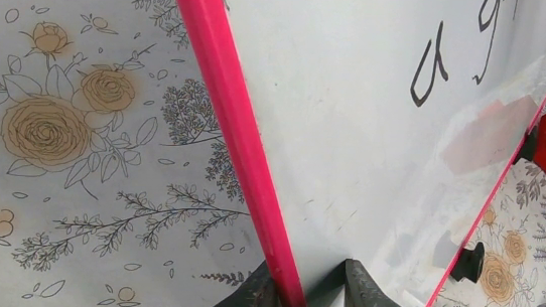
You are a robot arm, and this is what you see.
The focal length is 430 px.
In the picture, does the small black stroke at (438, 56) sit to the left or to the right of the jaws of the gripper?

right

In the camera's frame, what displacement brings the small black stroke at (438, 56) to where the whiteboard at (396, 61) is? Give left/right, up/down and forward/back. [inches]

left by 0.8 inches, down by 0.4 inches and back by 1.0 inches

